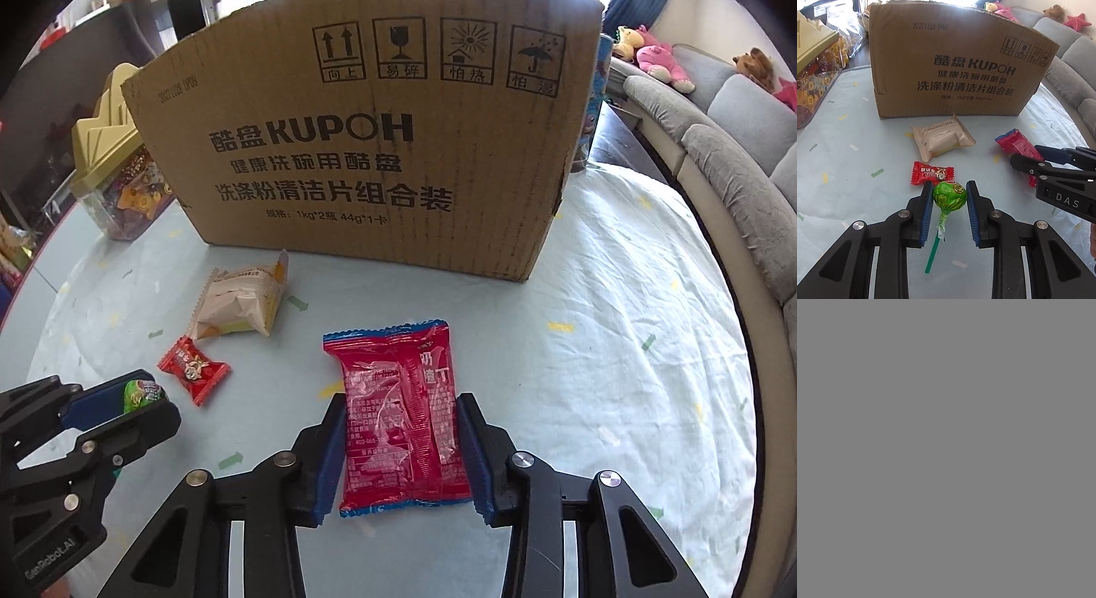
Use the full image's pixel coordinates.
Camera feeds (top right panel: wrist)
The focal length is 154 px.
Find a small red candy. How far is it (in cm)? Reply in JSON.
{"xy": [931, 173], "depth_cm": 14.8}
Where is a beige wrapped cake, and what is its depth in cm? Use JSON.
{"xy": [942, 139], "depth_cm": 16.3}
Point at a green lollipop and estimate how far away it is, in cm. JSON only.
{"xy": [950, 196], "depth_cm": 10.3}
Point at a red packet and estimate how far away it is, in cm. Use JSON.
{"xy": [1016, 143], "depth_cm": 17.6}
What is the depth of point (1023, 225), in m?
0.07
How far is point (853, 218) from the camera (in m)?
0.12
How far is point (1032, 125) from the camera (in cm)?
24.9
